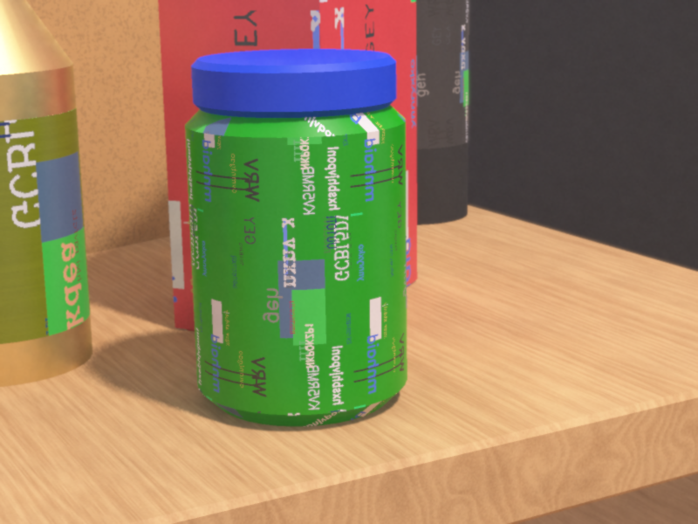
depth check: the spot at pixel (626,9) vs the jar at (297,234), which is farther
the spot at pixel (626,9)
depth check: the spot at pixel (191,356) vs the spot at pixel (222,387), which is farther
the spot at pixel (191,356)
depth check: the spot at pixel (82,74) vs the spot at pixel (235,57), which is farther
the spot at pixel (82,74)
